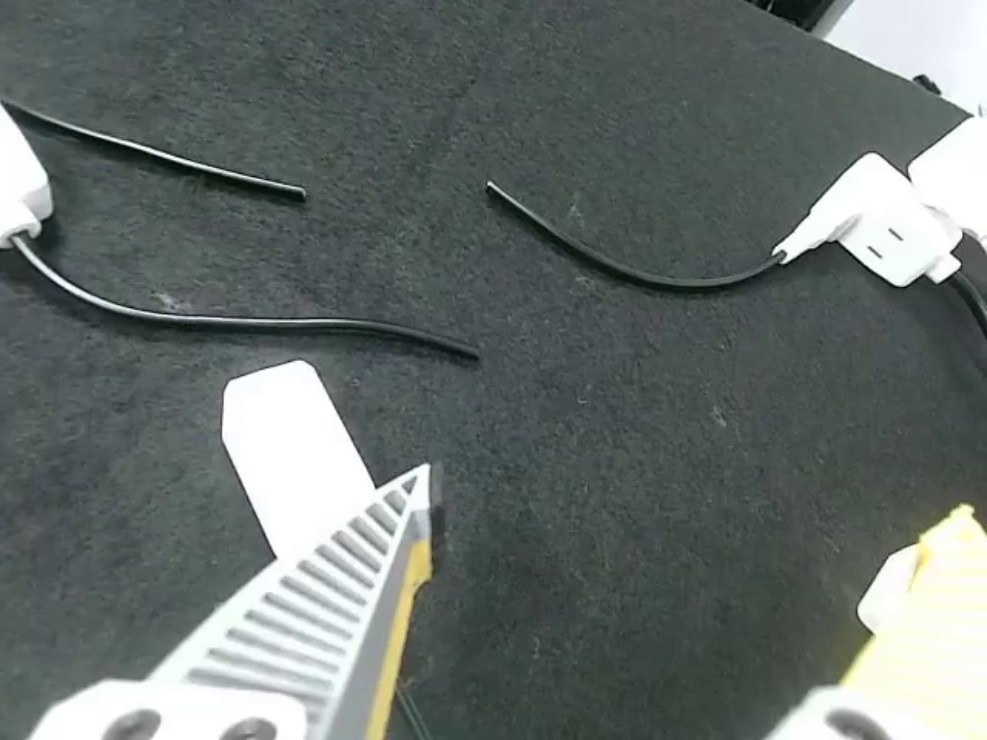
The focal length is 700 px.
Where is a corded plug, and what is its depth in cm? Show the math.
Position in the image: (872, 211)
Opposite edges: (820, 198), (910, 282)
Span in pixels = √((910 − 820)² + (282 − 198)²) = 123 px
Physical span ≈ 4.9 cm
Depth = focal length × physical span / span in pixels = 700 × 4.9 / 123 = 27.9 cm
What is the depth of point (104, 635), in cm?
15.3
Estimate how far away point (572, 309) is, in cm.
23.4
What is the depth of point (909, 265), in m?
0.28
